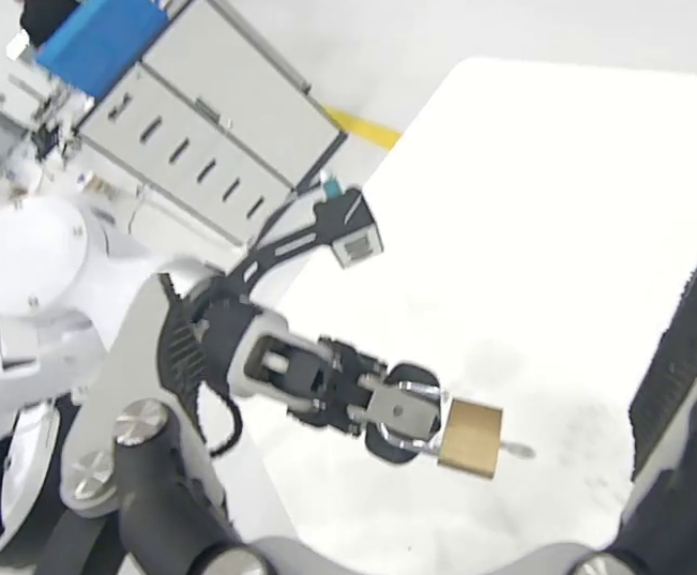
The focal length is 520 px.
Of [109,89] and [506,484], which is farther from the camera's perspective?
[109,89]

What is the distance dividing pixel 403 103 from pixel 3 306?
2322 mm

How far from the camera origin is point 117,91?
7.284 feet

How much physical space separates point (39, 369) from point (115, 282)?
104mm

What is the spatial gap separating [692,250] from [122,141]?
7.827 feet

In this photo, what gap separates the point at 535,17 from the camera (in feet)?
6.410

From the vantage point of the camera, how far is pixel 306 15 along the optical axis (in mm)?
4145

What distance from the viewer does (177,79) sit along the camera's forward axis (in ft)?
7.453

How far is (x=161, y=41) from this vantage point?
2196mm

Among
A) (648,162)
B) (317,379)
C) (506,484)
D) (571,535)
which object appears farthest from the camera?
(648,162)

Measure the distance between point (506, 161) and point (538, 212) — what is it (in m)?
0.097

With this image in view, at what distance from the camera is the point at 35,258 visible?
12.11 inches

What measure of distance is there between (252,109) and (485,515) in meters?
2.337

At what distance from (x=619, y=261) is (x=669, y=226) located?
1.93 inches

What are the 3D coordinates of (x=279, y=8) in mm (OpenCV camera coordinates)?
(-637, -2692, 4780)

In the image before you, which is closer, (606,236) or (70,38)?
(606,236)

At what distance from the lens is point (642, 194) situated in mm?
422

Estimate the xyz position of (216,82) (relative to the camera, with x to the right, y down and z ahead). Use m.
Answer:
(-0.587, -0.936, 2.331)

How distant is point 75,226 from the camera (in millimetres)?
311

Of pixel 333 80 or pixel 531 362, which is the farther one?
pixel 333 80

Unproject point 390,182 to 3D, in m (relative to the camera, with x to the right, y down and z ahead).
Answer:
(0.065, -0.146, 0.703)

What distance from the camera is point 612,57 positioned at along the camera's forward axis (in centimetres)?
154.9

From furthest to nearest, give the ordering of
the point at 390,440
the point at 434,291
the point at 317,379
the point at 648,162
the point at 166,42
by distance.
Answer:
1. the point at 166,42
2. the point at 434,291
3. the point at 648,162
4. the point at 390,440
5. the point at 317,379
